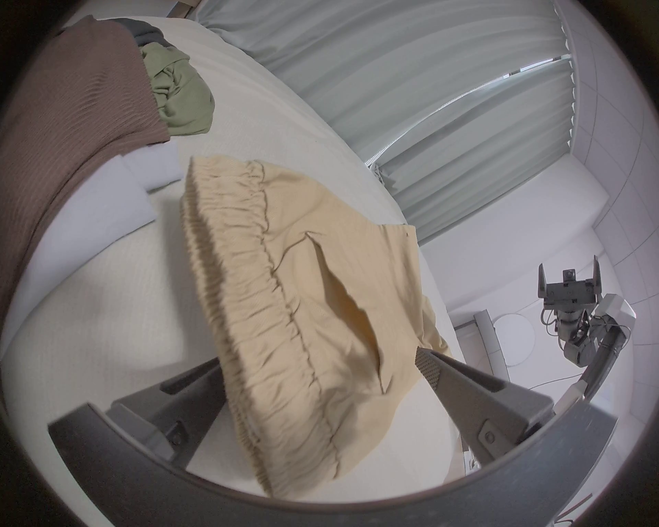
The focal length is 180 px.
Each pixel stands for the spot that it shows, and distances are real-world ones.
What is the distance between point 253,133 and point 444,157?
60.62 inches

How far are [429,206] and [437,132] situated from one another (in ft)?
2.457

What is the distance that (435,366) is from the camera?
2.83 inches

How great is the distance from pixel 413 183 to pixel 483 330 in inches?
72.88

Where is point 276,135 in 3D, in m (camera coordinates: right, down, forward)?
(-0.083, -0.201, 0.235)

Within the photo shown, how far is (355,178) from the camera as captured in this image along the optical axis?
517mm

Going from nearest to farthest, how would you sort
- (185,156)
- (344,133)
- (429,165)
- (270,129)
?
(185,156), (270,129), (344,133), (429,165)

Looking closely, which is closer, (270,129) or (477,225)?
(270,129)

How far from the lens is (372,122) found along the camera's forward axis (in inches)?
36.77

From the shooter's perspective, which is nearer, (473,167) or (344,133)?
(344,133)

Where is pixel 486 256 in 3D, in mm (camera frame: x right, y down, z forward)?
(1783, -81, 1621)

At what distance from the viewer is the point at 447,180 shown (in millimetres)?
1355

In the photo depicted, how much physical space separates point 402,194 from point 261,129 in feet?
5.135

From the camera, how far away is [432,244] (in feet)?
6.587

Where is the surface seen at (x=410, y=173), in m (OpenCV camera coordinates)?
(0.658, -0.732, 1.276)

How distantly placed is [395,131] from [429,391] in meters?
1.352

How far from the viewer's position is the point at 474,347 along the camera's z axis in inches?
69.27

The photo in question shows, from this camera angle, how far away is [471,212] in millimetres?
1681

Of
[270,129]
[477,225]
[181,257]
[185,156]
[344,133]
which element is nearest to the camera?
[181,257]

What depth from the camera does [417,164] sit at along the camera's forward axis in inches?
47.02

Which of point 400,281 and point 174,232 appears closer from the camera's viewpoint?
point 174,232

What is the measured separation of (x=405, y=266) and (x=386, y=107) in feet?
3.705

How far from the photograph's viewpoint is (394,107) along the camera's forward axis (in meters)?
0.844
